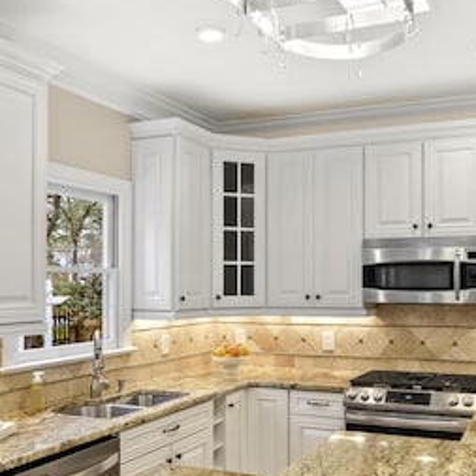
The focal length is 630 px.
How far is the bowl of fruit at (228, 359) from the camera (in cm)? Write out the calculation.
Opposite edges: (211, 352), (249, 352)
Real size: about 24.9 cm
Size in the image = 249 - 211 = 38 px
Depth = focal length * real size / size in the image = 630 * 24.9 / 38 = 412.8 cm
